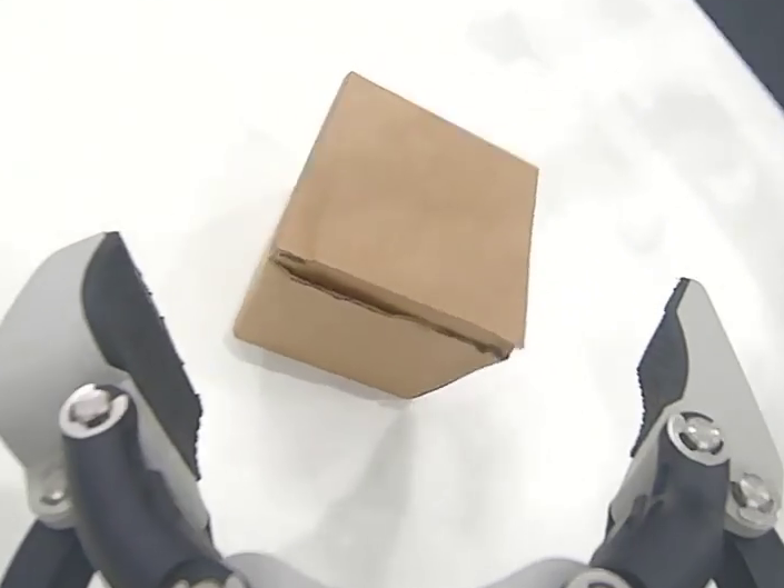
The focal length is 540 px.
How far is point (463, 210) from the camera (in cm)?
17.4
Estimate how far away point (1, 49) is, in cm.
22.3
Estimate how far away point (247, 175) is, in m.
0.248
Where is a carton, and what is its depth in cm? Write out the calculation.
Location: (400, 241)
Edge pixels: (288, 202), (526, 309)
Size in the image = sqrt((526 - 288)**2 + (309 - 202)**2) = 261 px
True size ~ 8.0 cm
Distance = focal length * true size / size in the image = 540 * 8.0 / 261 = 16.6 cm
